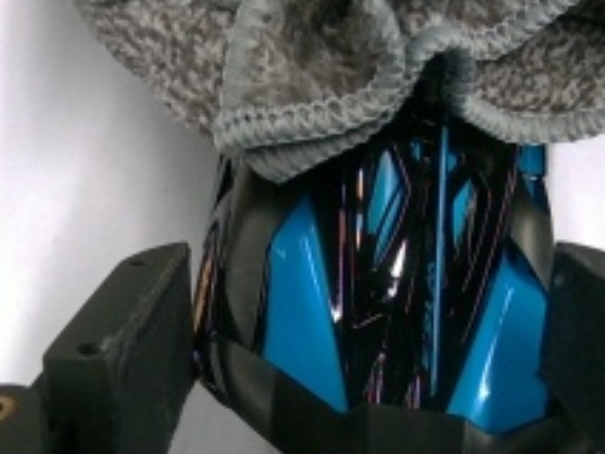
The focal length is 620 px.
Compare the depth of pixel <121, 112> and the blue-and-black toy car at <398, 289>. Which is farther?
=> Pixel <121, 112>
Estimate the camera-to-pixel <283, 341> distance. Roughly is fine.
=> About 3 inches
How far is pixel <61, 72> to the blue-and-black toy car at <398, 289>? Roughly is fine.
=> About 5 inches
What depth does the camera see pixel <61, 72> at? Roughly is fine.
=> About 7 inches
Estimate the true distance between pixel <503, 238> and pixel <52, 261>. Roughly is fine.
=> About 4 inches
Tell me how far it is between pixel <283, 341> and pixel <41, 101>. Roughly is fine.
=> About 4 inches
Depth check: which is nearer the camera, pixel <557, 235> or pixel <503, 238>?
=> Pixel <503, 238>
